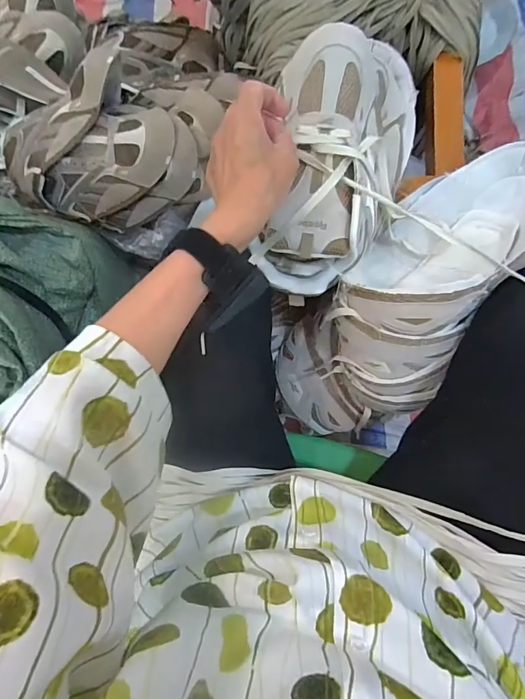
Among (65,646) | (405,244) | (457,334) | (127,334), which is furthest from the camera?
(405,244)

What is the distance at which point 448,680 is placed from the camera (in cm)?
24.4

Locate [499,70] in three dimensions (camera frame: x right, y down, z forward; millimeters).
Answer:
(432, -509, 764)

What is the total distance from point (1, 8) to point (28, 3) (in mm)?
44

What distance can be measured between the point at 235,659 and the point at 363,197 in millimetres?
361

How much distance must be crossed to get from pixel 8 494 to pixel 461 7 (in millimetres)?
622

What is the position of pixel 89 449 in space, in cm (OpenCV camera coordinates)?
(-10.3, 6.0, 24.8)

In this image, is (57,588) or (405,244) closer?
(57,588)

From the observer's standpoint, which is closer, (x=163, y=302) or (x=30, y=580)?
(x=30, y=580)

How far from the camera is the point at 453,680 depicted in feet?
0.80

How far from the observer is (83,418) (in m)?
0.24

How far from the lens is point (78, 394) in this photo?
23.6 cm

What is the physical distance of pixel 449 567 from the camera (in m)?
0.34

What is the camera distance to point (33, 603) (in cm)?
16.9

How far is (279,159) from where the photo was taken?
32.3cm

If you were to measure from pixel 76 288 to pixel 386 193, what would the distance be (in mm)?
382

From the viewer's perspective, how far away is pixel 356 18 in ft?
1.55

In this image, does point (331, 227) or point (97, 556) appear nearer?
point (97, 556)

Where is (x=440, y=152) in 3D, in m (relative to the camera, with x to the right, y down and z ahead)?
(0.203, -0.224, 0.478)

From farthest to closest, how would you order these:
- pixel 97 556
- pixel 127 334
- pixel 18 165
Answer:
pixel 18 165 > pixel 127 334 > pixel 97 556

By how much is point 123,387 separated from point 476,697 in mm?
271

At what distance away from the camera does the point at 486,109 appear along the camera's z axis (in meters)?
0.78

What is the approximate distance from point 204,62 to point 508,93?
554 mm
